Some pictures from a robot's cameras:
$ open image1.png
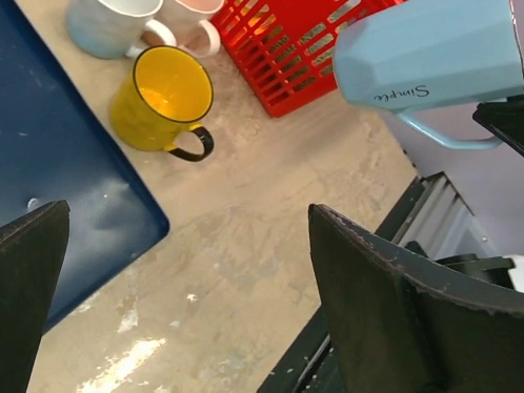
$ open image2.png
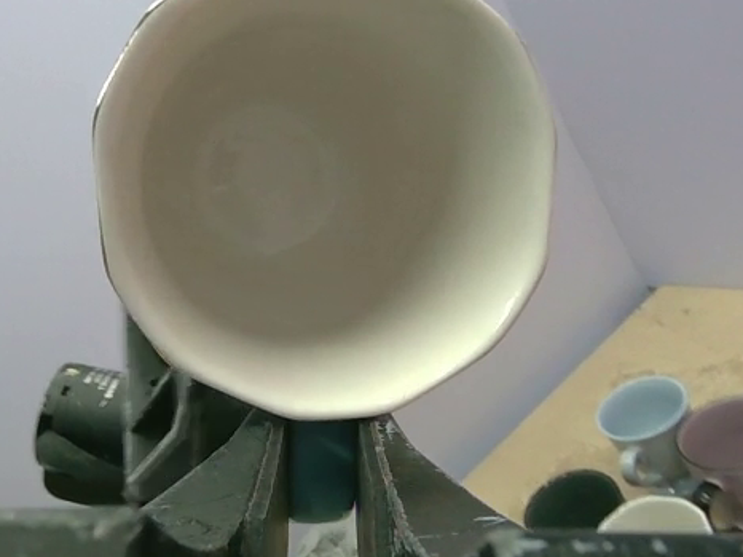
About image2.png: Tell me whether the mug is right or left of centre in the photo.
Right
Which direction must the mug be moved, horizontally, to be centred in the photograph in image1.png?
Right
